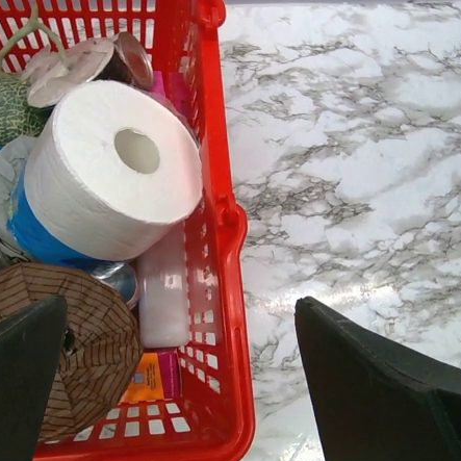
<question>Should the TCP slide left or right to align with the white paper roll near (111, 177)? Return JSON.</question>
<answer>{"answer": "left"}</answer>
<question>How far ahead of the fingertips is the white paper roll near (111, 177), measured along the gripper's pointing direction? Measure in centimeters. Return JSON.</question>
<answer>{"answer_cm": 11.3}</answer>
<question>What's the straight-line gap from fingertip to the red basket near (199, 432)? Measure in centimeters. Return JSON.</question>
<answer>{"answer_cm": 13.5}</answer>
